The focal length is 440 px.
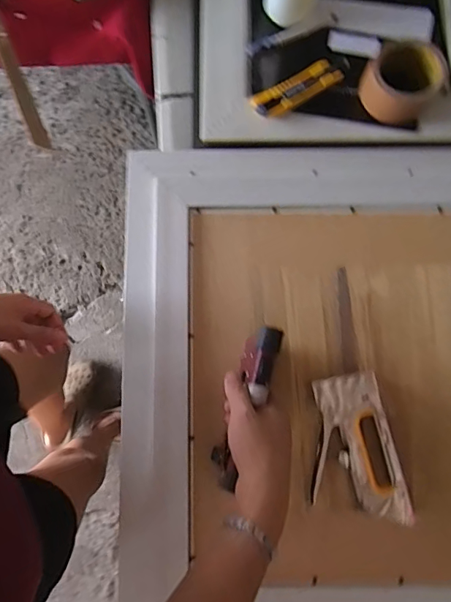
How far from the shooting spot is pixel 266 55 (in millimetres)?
621

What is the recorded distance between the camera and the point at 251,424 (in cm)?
41.4

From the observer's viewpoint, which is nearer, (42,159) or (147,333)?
(147,333)

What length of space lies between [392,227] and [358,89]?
19.6 centimetres

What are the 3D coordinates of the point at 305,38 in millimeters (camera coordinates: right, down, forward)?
(114, -375, 626)

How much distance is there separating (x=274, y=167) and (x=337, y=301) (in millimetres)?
199

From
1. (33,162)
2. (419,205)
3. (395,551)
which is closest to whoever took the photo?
(395,551)

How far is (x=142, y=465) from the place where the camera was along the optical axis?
21.45 inches

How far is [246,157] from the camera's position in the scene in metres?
0.604

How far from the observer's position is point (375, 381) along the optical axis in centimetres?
55.6

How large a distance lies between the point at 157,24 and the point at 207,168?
0.270 meters

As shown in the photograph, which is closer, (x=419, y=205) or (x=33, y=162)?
(x=419, y=205)

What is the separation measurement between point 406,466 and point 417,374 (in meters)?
0.113

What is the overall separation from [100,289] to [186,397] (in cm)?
83.7

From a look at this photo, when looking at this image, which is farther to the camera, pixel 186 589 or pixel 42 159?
pixel 42 159

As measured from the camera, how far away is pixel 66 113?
54.52 inches

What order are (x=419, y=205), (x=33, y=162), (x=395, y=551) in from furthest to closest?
1. (x=33, y=162)
2. (x=419, y=205)
3. (x=395, y=551)

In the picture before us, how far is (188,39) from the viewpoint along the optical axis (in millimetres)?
657

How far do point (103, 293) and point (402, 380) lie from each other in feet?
3.108

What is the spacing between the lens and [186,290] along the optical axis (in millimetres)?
583

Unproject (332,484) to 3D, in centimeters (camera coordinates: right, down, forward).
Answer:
(12.8, 22.1, 55.8)

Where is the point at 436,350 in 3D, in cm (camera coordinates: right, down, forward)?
(27.2, 6.2, 59.9)

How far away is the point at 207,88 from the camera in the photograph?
630 millimetres
